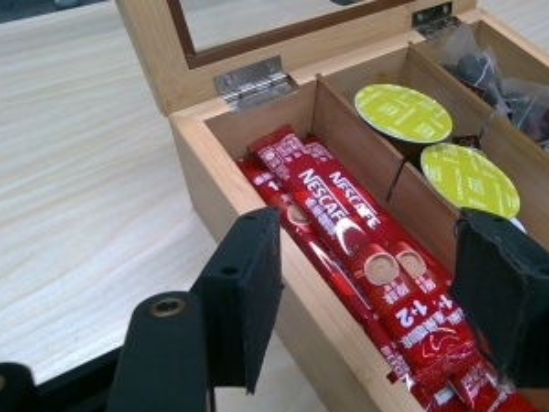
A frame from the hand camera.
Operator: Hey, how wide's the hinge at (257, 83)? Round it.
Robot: I'd estimate 2 centimeters.
